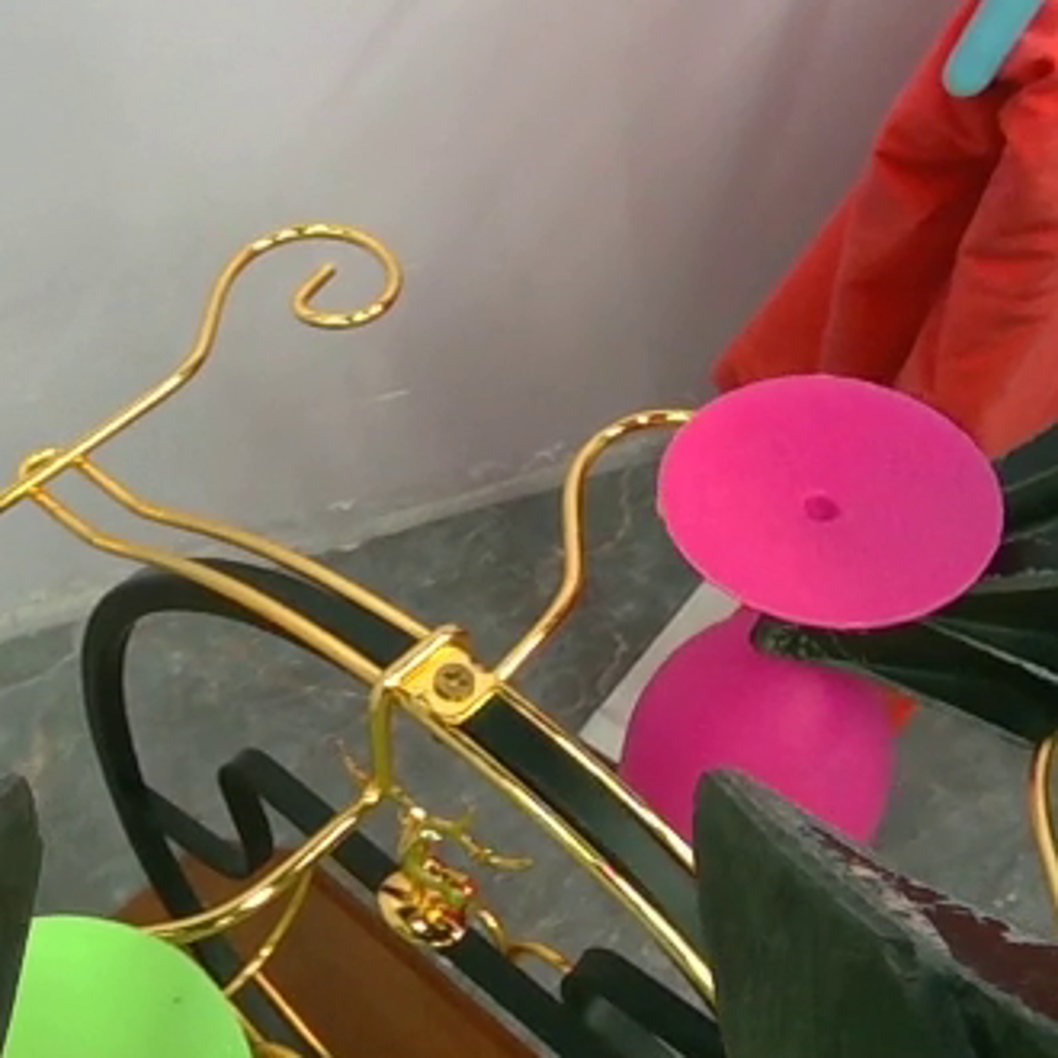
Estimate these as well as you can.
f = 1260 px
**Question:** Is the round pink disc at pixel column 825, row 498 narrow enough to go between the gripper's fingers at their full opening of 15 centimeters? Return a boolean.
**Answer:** True

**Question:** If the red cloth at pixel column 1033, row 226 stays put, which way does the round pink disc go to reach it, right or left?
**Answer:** Right

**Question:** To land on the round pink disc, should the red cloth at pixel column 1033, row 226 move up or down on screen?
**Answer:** Down

